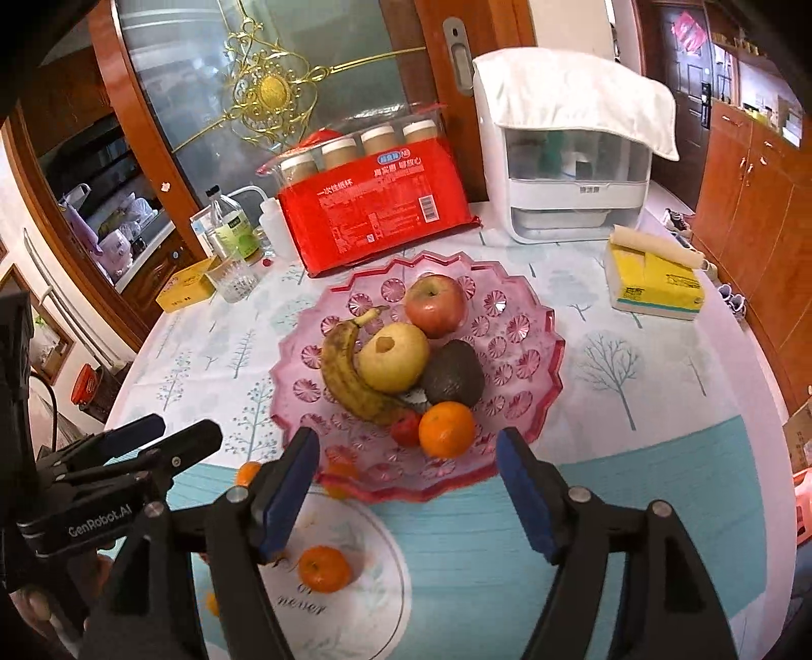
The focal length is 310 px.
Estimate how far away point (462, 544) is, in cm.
22.0
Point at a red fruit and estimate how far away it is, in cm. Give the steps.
Pixel: (404, 434)
Opposite edges: (404, 446), (406, 410)
Apparent size = sqrt((406 - 404)**2 + (446 - 410)**2) = 36 px
Actual size ~ 3.2 cm
Depth = focal length * actual size / apparent size = 310 * 3.2 / 36 = 27.6 cm
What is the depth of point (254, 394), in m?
0.37
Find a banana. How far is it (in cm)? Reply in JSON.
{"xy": [373, 406], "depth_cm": 28.2}
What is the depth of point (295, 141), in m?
0.49
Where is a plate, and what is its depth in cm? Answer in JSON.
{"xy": [508, 328], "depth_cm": 30.2}
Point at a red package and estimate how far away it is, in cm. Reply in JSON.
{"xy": [359, 209], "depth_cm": 42.7}
